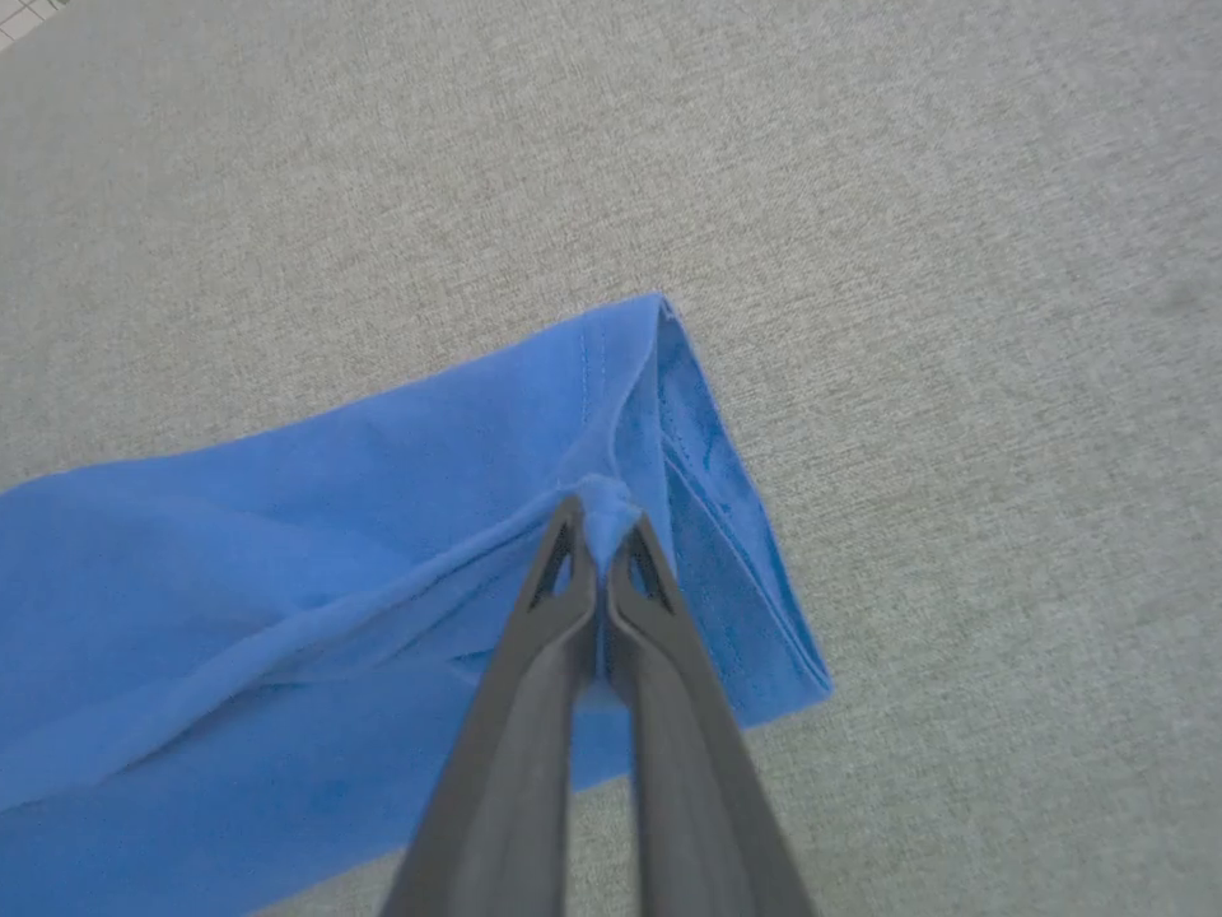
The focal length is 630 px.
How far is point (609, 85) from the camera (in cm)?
17.6
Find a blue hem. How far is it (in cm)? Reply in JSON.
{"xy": [653, 419], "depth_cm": 12.6}
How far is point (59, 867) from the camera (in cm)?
15.8
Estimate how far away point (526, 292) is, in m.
0.166
